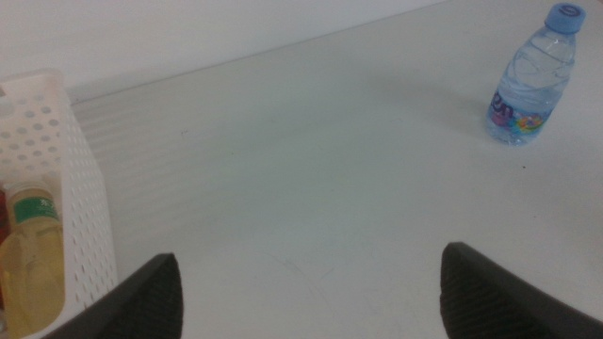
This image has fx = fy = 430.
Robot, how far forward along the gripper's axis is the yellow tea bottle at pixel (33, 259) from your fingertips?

Roughly 20.6 cm.

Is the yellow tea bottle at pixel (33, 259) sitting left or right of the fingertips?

Should be left.

